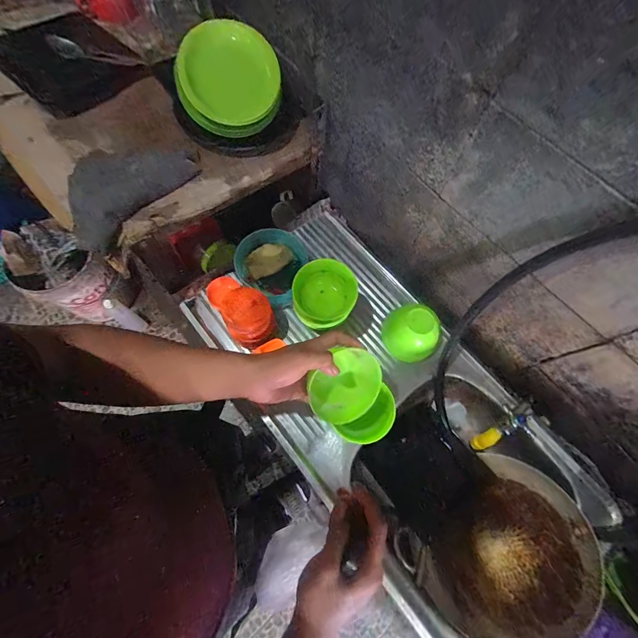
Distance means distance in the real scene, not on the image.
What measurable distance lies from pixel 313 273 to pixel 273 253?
0.152m

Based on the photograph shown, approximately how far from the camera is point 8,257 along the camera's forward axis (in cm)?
115.6

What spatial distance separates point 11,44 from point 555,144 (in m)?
0.952

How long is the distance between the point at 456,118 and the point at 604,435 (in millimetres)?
562

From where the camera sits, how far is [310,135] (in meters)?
0.611

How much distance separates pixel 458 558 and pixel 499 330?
0.426 meters

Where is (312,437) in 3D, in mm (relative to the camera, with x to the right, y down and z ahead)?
(-11, 221, 607)

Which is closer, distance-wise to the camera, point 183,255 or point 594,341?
point 594,341

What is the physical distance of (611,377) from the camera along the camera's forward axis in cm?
44.7

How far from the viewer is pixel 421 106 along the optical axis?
43.4 centimetres

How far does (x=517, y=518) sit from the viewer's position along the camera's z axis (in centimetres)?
59.3

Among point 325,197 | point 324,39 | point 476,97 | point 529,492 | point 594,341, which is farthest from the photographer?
point 325,197

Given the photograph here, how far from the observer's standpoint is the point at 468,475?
66.6 cm

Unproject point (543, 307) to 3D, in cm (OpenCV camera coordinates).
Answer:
(32.6, -1.7, 47.4)

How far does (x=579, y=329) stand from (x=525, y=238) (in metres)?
0.156

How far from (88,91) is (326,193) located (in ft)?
1.803

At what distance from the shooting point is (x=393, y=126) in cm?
49.3

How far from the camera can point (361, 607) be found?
109.9 centimetres

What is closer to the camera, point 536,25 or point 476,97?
point 536,25

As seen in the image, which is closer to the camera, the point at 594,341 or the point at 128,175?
the point at 594,341

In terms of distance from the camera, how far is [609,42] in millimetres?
270

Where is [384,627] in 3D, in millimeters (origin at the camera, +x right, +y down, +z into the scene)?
(220, 1042, 1104)

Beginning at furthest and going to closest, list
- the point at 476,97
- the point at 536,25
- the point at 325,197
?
the point at 325,197 > the point at 476,97 > the point at 536,25
